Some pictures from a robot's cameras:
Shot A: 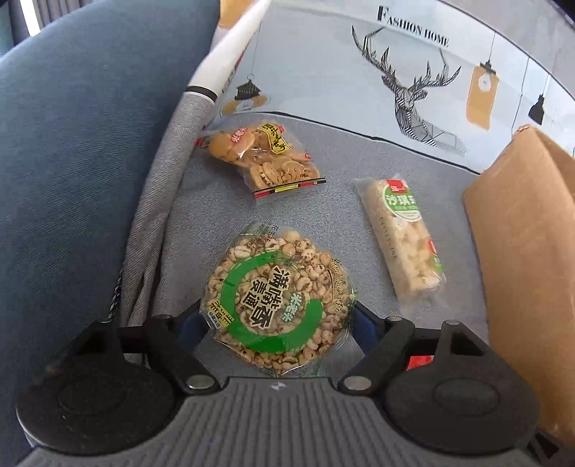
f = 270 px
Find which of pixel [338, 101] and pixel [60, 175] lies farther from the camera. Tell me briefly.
That's pixel [338, 101].
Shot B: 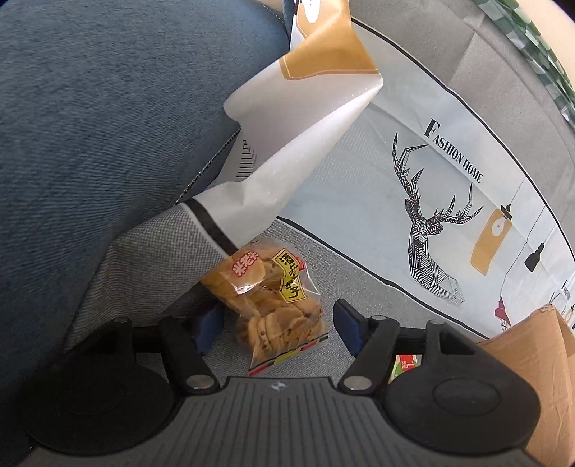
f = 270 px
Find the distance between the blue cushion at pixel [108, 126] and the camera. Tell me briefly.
It's 0.060 m away.
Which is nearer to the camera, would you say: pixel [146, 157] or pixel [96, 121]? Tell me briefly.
I'd say pixel [96, 121].
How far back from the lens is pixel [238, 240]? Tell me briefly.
0.095 m, roughly.
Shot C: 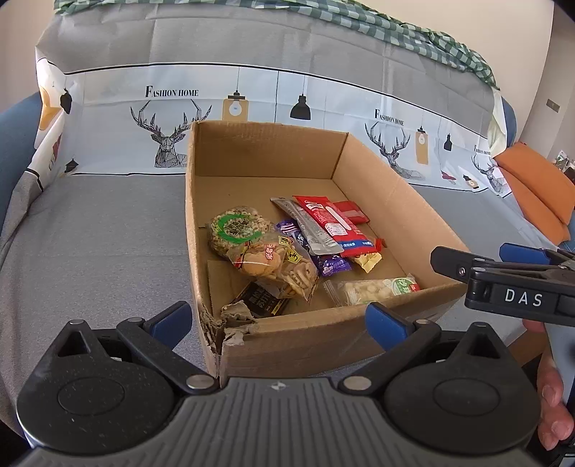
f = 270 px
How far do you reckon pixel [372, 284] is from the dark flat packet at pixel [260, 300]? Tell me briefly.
About 0.130 m apart.
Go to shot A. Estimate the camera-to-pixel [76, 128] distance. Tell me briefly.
0.092 m.
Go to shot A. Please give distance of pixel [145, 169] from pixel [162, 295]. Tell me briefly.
Looks like 0.082 m.
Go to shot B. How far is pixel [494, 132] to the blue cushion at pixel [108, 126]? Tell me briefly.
It comes to 0.460 m.
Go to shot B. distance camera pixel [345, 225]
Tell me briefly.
Approximately 0.276 m.
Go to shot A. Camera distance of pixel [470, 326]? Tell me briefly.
Close to 0.193 m.
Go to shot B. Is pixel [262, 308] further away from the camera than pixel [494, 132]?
No
